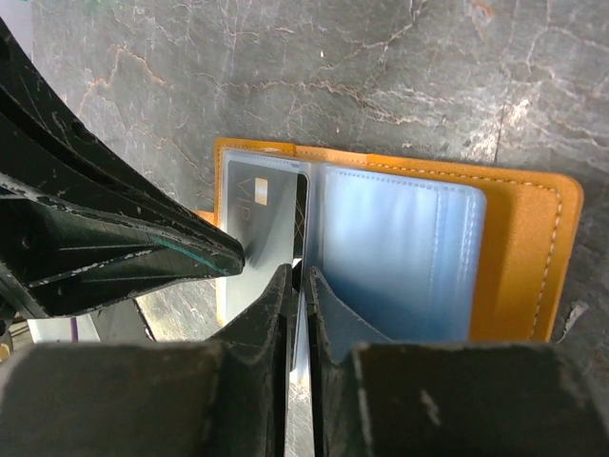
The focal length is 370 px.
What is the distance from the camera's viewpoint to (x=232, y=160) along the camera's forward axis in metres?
0.174

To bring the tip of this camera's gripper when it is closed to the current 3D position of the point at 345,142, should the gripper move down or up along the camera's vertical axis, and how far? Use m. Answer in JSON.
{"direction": "up", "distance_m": 0.050}

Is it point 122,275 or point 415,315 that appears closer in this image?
point 415,315

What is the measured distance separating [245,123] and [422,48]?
0.301ft

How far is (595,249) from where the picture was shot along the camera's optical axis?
3.48 inches

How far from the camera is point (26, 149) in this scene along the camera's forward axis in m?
0.109

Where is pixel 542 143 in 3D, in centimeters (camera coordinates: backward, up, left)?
(-9.3, 2.2, -6.0)

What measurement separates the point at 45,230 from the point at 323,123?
110mm

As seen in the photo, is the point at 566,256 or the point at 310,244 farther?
the point at 310,244

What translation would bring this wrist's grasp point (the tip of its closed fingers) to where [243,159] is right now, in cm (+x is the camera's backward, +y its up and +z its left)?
(-1.9, 4.9, 2.5)

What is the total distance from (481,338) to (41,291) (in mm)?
154

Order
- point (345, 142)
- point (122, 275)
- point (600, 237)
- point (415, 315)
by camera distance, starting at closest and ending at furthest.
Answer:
point (600, 237) < point (415, 315) < point (345, 142) < point (122, 275)

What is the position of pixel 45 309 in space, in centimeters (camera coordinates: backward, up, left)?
(-14.4, -3.1, 10.0)

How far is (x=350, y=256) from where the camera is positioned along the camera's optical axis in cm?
12.8

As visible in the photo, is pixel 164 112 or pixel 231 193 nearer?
pixel 231 193

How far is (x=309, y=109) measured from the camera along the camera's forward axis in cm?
14.7

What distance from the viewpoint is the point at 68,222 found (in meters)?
0.133

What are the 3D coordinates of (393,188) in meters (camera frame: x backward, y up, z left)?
(-0.113, 0.013, -0.027)

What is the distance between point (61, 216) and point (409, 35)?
13.1 centimetres

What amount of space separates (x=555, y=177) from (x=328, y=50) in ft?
0.288

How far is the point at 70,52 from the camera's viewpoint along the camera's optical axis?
35.4 cm

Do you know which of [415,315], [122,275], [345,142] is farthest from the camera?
[122,275]

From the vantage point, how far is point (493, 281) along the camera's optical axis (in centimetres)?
9.9

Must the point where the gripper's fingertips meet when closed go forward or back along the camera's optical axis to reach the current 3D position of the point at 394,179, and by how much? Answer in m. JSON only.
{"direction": "back", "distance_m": 0.036}

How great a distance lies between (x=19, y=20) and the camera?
0.485 metres

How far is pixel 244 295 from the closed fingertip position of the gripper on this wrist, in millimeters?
45

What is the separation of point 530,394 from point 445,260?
0.241 ft
